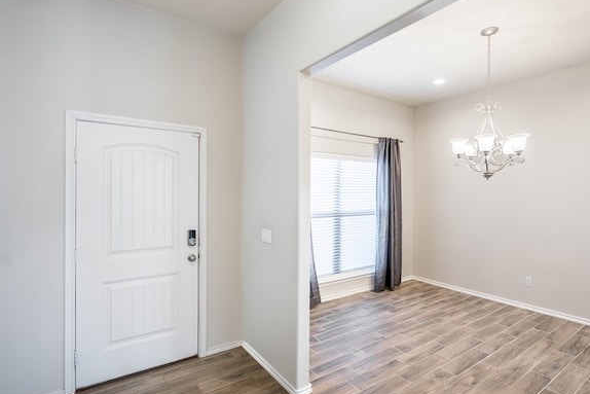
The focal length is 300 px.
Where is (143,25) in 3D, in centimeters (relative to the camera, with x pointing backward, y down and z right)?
(-253, -145, -128)

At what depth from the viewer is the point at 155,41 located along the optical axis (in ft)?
8.46

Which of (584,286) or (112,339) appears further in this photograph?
(584,286)

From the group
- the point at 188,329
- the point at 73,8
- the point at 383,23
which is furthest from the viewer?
the point at 188,329

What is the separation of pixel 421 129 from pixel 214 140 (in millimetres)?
3856

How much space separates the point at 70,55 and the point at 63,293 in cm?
178

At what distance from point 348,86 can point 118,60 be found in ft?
9.74

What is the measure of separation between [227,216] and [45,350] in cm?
162

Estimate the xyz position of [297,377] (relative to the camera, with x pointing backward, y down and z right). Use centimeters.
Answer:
(-225, 133, 2)

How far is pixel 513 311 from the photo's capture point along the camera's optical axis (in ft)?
12.7

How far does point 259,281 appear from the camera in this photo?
274 centimetres

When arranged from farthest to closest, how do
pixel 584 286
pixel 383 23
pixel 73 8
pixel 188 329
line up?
pixel 584 286 → pixel 188 329 → pixel 73 8 → pixel 383 23

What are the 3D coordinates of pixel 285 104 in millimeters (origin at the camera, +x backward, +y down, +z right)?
(-2390, -746, -76)

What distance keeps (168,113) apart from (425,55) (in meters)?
2.75

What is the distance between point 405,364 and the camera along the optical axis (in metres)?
2.68

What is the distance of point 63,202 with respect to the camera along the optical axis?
2.26 meters

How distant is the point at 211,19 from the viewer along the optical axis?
105 inches

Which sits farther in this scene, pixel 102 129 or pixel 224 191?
pixel 224 191

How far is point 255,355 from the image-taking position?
2778 millimetres

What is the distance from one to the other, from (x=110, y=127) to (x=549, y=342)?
463 cm

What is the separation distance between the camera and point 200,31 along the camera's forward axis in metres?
2.78

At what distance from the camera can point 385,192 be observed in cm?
470
